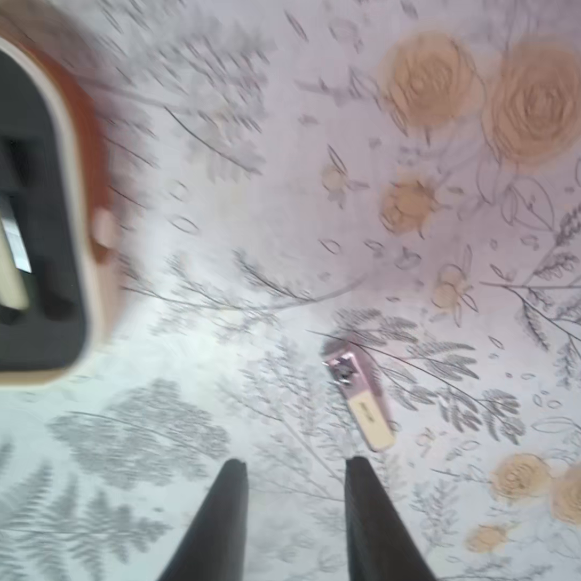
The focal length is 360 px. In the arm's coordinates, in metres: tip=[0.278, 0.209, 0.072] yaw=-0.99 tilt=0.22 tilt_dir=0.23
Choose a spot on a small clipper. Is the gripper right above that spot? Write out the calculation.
Small clipper: pixel (351, 374)
Where the gripper would land: (285, 368)
Offset right in the image ≈ 0.026 m
Offset up in the image ≈ 0.001 m
Image right, in the arm's axes = (cos(yaw), sin(yaw)) = (cos(-0.99), sin(-0.99)) = (0.549, -0.836)
Image up, in the arm's axes = (-sin(yaw), cos(yaw)) = (0.836, 0.549)
Move = offset right * image right + offset up * image up = 0.026 * (0.549, -0.836) + 0.001 * (0.836, 0.549) = (0.015, -0.021) m
Target = tip + move = (0.278, 0.209) + (0.015, -0.021) = (0.293, 0.188) m
Distance to move = sqrt(0.015^2 + (-0.021)^2) = 0.026 m
Lined up (within 0.02 m)? 0.026 >= 0.02, so no
